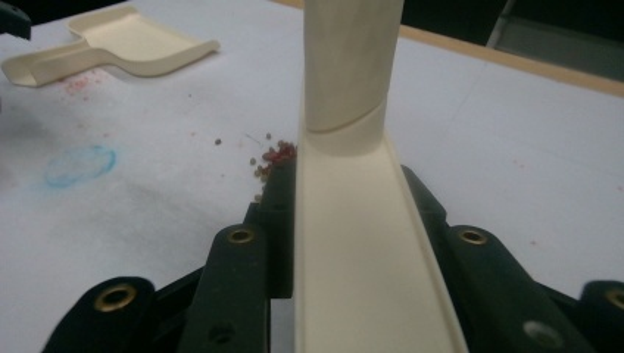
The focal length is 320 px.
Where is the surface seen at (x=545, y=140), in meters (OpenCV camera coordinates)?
(0.212, -0.032, 0.287)

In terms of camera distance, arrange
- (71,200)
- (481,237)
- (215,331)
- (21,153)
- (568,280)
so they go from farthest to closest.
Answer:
(21,153) > (71,200) > (568,280) > (481,237) > (215,331)

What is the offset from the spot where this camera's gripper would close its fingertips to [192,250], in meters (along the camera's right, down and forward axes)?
(-0.082, 0.039, 0.082)

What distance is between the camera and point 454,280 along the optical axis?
0.065 m

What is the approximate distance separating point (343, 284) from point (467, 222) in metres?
0.181

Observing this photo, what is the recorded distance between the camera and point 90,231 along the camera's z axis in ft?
0.661

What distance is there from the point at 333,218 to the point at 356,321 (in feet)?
0.085

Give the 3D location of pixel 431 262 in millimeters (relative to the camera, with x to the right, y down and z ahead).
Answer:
(26, 19, 70)

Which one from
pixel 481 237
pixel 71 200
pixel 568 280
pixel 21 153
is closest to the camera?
pixel 481 237

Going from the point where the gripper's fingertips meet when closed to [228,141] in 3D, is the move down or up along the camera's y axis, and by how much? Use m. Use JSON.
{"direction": "up", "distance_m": 0.035}

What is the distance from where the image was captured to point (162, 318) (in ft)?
0.211

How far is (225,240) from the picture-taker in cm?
7.2

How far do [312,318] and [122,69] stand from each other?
37.7cm

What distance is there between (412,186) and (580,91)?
1.263 feet

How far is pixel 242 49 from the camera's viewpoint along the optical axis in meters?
0.392

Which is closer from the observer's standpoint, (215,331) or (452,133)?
(215,331)

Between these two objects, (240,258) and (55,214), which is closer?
(240,258)

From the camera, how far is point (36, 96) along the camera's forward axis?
305 millimetres

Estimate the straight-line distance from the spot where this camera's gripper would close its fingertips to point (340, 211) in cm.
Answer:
3.0

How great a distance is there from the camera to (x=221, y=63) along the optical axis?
1.193 ft

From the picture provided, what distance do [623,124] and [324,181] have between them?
1.225ft

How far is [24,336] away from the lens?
0.518 ft

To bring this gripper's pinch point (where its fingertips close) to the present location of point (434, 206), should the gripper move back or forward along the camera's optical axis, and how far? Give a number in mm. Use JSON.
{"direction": "back", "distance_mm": 28}

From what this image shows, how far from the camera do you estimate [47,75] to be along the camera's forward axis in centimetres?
31.6

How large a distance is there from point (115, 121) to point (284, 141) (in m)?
0.153

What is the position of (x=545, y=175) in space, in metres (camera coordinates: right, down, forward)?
(0.187, 0.000, 0.254)

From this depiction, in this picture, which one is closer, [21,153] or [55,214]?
[55,214]
